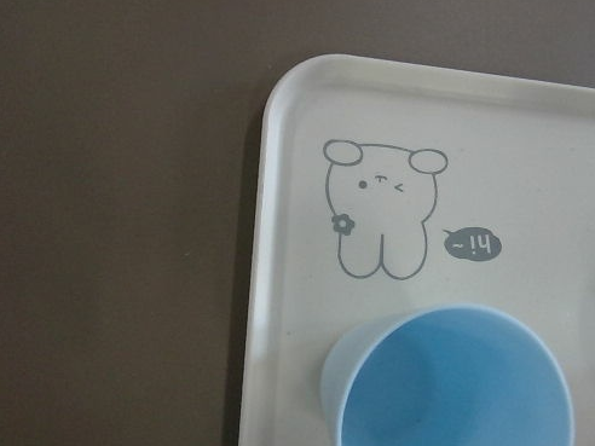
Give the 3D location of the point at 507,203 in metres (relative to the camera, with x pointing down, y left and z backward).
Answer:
(-0.009, -0.101, -0.267)

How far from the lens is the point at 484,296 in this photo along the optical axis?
261mm

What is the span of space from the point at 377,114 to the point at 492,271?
0.09 meters

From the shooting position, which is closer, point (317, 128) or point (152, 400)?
point (152, 400)

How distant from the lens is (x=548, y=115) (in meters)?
0.28

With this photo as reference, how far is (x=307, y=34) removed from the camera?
0.26 meters

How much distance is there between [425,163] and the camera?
0.865 feet

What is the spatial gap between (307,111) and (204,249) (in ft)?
0.26

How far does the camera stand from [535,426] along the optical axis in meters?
0.20

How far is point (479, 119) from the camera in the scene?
10.62 inches

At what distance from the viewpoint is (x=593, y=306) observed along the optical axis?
0.878 ft

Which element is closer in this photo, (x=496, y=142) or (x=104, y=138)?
(x=104, y=138)

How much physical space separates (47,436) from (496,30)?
0.902 feet

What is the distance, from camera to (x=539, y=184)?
0.27 metres

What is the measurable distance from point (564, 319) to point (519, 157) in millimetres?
81

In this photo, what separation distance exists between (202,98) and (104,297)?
9.6 centimetres

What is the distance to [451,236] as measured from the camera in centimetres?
26.2

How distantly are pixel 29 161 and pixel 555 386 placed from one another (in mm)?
222

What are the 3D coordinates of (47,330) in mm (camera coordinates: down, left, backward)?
(44, 101, -235)

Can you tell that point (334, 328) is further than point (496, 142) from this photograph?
No

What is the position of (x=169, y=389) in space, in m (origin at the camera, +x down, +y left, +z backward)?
(0.069, 0.053, -0.239)
